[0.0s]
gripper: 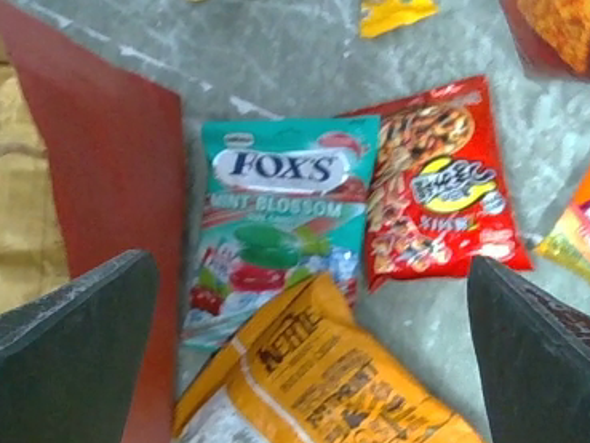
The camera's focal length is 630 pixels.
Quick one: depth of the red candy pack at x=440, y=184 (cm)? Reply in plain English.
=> Estimated at 41.8 centimeters.
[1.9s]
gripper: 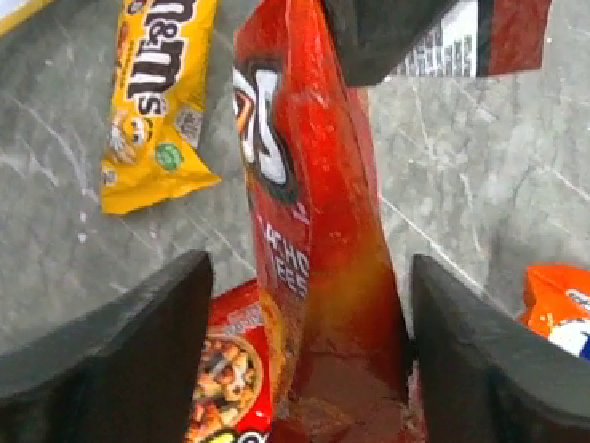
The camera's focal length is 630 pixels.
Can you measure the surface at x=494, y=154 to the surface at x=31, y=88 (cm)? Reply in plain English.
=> Looks like 25.0 centimeters.
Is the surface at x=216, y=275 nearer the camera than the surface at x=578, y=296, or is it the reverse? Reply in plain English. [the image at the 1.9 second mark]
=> The surface at x=578, y=296, by the look of it.
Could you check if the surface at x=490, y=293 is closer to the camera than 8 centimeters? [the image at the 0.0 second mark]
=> nope
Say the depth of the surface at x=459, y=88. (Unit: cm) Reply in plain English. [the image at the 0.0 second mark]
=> The depth is 44.2 centimeters.
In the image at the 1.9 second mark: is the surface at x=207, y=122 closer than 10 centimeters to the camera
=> nope
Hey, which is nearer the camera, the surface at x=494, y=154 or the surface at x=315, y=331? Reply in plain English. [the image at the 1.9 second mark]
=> The nearer one is the surface at x=315, y=331.
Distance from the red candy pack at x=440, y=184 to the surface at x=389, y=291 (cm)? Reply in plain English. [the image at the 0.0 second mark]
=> approx 8.7 centimeters
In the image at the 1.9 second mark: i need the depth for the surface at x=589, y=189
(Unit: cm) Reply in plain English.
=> Looks like 32.6 centimeters.
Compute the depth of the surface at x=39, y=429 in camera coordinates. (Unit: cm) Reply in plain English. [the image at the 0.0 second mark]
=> Estimated at 9.6 centimeters.
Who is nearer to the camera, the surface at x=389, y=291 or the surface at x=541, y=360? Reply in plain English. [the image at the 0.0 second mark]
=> Going with the surface at x=541, y=360.
